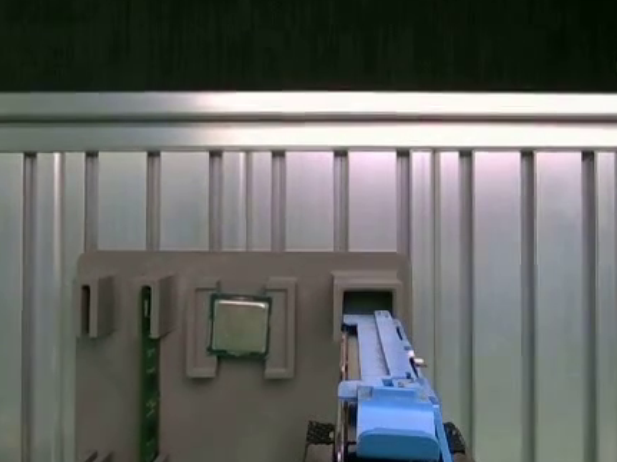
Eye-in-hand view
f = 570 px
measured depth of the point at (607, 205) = 13.7in
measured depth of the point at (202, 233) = 14.3in
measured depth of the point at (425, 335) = 14.1in
